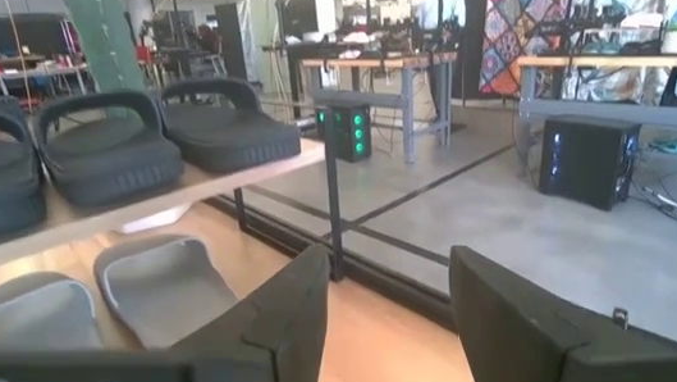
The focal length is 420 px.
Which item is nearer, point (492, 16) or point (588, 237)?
point (588, 237)

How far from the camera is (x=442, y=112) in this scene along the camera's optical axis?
147.70 inches

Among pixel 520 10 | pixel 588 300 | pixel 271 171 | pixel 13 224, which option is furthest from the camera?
pixel 520 10

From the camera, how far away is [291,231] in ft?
1.709

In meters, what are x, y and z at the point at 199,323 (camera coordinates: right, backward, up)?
(-0.126, -0.377, -0.120)

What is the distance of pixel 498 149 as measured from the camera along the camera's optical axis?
11.870 ft

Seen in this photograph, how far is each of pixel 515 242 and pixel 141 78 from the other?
198.1 cm

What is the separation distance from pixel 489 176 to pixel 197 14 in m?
3.713

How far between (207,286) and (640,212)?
2679 millimetres

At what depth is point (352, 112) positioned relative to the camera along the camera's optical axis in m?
3.423

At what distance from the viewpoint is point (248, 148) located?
13.01 inches

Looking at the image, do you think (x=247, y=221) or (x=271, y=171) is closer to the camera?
(x=271, y=171)

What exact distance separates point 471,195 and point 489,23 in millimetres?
3359

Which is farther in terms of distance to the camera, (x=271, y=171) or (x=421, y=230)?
(x=421, y=230)

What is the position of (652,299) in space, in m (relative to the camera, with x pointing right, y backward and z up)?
(1.277, -1.617, -0.439)

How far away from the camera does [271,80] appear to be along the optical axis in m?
4.734

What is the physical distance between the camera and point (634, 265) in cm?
184.4

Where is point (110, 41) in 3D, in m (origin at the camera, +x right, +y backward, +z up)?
(-0.295, -0.551, 0.193)

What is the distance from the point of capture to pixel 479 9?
5.016 m

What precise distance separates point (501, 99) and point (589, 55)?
2.980m

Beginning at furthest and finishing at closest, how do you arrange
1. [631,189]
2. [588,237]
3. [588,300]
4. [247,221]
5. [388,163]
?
[388,163]
[631,189]
[588,237]
[588,300]
[247,221]

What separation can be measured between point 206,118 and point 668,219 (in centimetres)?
267.4

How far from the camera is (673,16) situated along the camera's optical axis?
2361 mm
